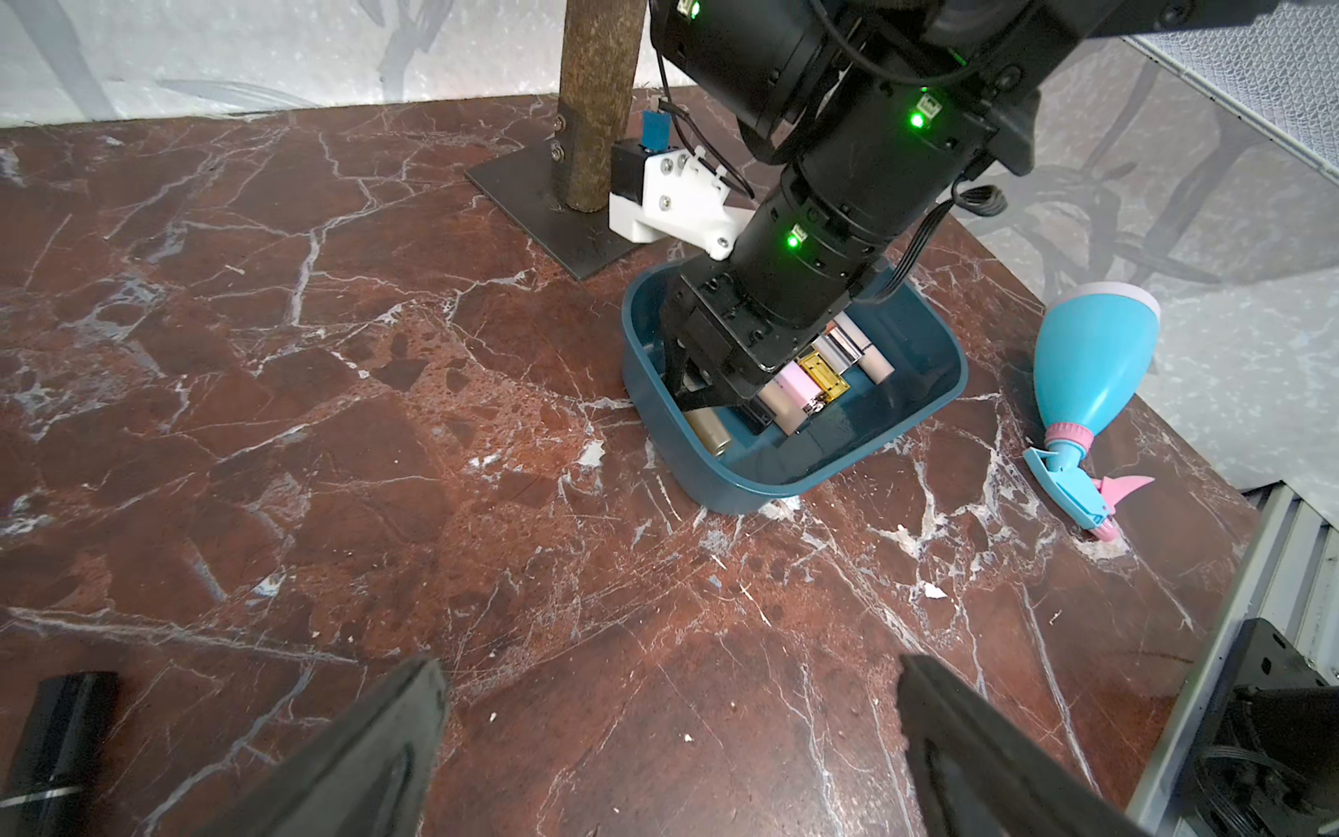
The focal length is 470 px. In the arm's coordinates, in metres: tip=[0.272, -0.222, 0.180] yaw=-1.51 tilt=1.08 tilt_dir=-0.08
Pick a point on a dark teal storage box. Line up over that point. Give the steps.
Dark teal storage box: at (769, 466)
Going straight down, the gripper lands at: (577, 721)
Gap right in the image ≈ 0.120 m
Gap up in the image ≈ 0.146 m
Image right, in the arm's axes = (cos(yaw), sin(yaw)) = (cos(-1.51), sin(-1.51)) = (0.061, -0.998)
Image up, in the arm's axes = (-sin(yaw), cos(yaw)) = (0.998, 0.061)
Move = gap right * image right + gap up * image up = 0.120 * (0.061, -0.998) + 0.146 * (0.998, 0.061) = (0.153, -0.111) m
Goal = tip + move = (0.272, -0.222) + (0.153, -0.111) = (0.425, -0.333) m
Distance to move = sqrt(0.153^2 + (-0.111)^2) = 0.189 m
Lined up before moving (within 0.02 m)? 0.189 >= 0.02, so no
